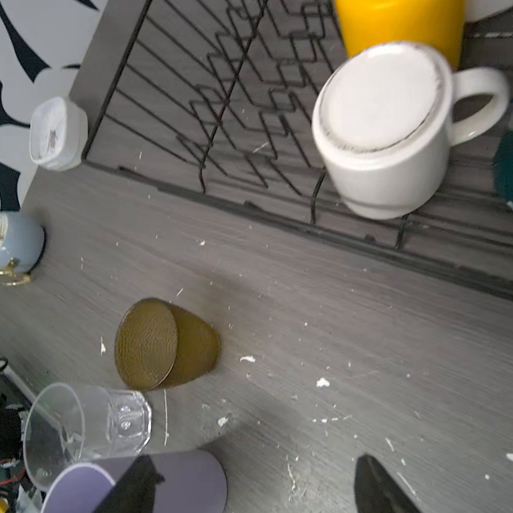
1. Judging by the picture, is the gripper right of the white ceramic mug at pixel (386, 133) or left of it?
left
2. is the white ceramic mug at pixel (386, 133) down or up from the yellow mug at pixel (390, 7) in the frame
down
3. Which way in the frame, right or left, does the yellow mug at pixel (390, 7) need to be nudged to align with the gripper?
left
